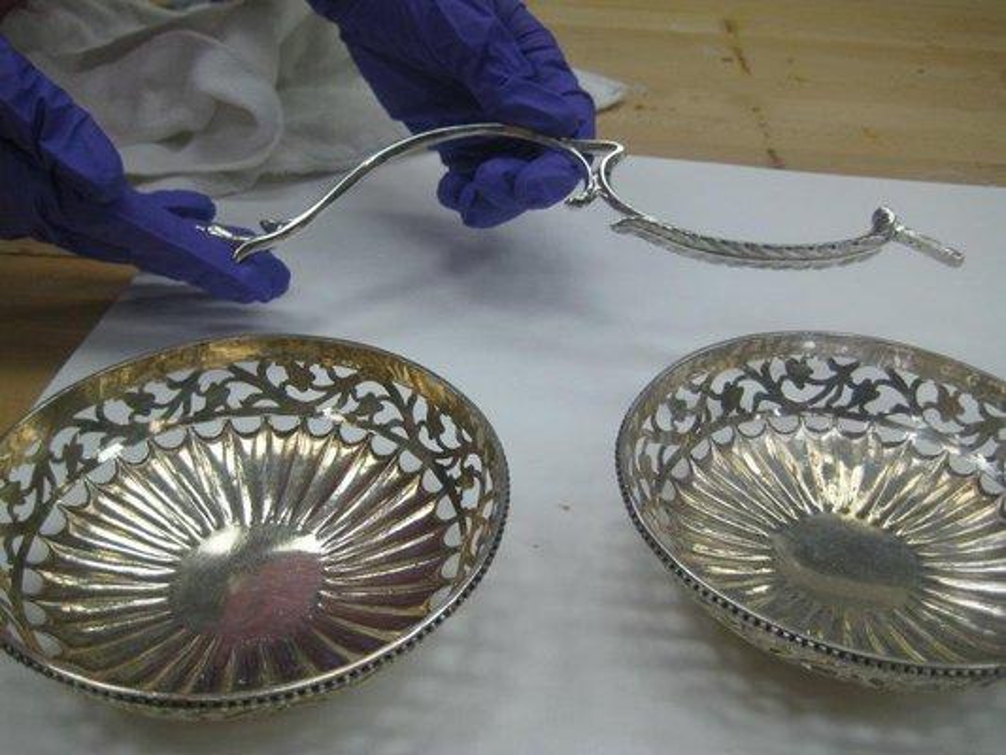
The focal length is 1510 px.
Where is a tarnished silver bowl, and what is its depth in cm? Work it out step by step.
Location: (833, 503)
Opposite edges: (648, 389), (1003, 608)
Size in pixels = sqrt((1003 - 648)**2 + (608 - 389)**2) = 417 px
Real size ~ 12.0 cm
Distance = focal length * real size / size in pixels = 1510 * 12.0 / 417 = 43.5 cm
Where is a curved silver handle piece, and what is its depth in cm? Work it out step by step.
Location: (631, 219)
Opposite edges: (212, 225), (959, 253)
Size in pixels = sqrt((959 - 212)**2 + (253 - 225)**2) = 748 px
Real size ~ 22.1 cm
Distance = focal length * real size / size in pixels = 1510 * 22.1 / 748 = 44.6 cm
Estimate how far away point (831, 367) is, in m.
0.461
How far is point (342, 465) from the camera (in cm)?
44.3
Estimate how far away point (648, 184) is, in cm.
59.7
